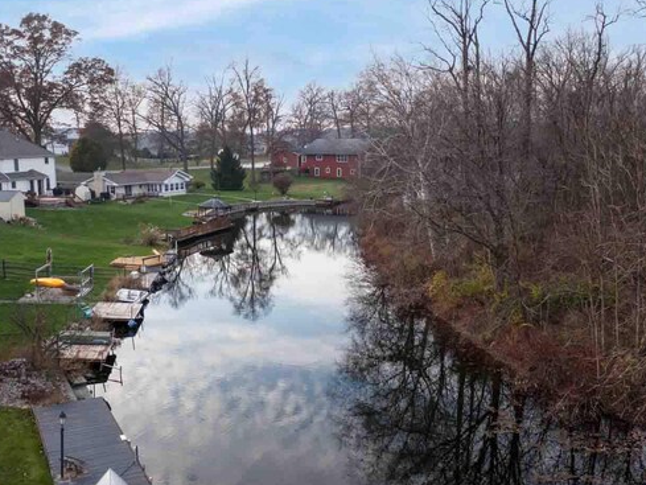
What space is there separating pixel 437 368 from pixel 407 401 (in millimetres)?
2915

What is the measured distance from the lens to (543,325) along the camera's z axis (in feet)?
76.8

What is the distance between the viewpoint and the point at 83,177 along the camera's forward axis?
65856 millimetres

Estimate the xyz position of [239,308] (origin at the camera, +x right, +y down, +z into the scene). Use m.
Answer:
(-4.24, 3.36, 33.63)

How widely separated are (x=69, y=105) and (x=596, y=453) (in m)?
60.0

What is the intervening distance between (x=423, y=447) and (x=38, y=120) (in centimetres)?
5752

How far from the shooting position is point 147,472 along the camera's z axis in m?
16.5

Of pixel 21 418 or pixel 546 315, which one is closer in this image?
pixel 21 418

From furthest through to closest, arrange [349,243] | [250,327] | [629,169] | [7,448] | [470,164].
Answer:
[349,243] > [250,327] > [470,164] > [629,169] > [7,448]

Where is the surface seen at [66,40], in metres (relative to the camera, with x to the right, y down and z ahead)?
(-24.72, -19.49, 63.17)

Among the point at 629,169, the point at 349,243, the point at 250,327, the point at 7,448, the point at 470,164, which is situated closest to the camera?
the point at 7,448

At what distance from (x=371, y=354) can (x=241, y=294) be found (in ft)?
42.0

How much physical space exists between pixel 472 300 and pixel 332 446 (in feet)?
38.3

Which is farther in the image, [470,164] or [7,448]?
[470,164]

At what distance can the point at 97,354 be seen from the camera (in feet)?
77.1

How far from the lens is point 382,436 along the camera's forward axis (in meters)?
19.2

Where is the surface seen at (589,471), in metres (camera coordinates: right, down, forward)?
(6.62, 5.67, 16.64)

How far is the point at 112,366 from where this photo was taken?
24049 millimetres

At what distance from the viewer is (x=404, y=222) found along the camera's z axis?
40960 mm

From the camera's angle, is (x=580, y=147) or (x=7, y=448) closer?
(x=7, y=448)

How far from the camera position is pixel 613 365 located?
19.4m

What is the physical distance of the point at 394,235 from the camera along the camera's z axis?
43014mm

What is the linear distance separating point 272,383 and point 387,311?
1050 centimetres
